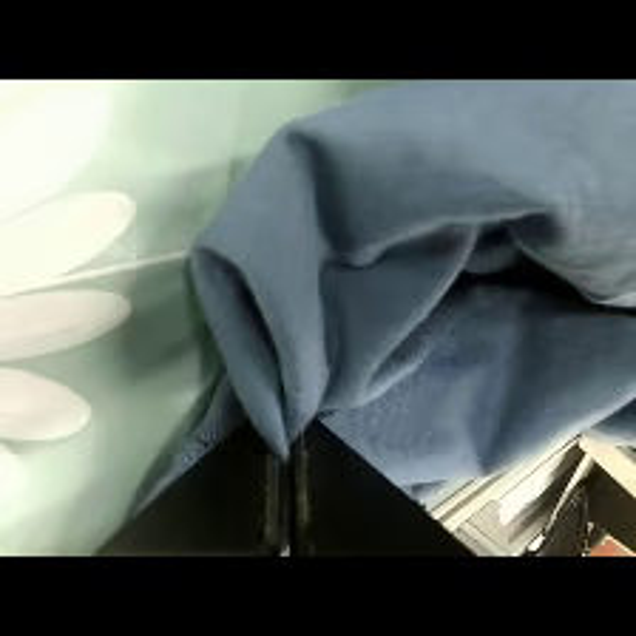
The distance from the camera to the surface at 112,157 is 12.3cm.
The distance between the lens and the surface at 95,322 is 13.9cm.
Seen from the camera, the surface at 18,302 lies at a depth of 12.4cm.
